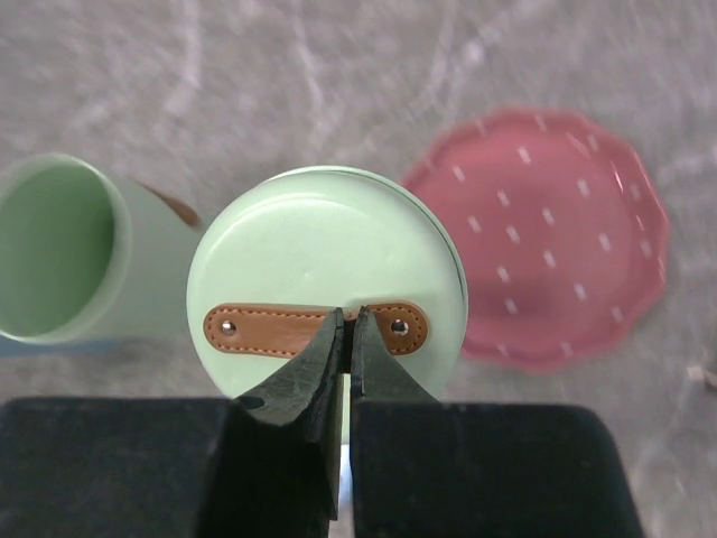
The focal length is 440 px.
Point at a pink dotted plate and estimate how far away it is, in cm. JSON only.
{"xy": [556, 269], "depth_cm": 32.5}
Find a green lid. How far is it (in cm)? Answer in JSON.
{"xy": [326, 263], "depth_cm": 15.1}
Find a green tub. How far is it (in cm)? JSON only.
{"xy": [56, 263], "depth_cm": 29.5}
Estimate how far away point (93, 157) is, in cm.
42.6
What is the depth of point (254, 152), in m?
0.39
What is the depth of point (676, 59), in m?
0.34
